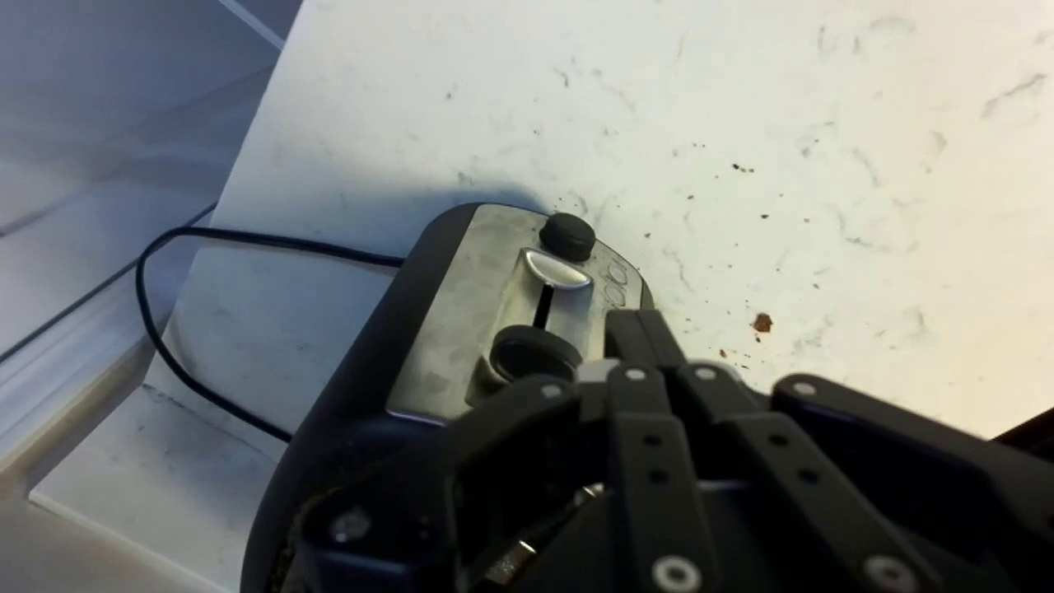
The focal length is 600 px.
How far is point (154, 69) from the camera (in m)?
0.783
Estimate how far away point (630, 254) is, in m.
0.358
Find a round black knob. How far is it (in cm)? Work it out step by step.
Location: (569, 237)
Opposite edges: (544, 227), (593, 247)
Size in the image = √((593 − 544)² + (247 − 227)²) = 53 px
Real size ≈ 2.7 cm
Depth = focal length × real size ÷ size in the image = 600 × 2.7 ÷ 53 = 30.6 cm
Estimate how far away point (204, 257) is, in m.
0.414
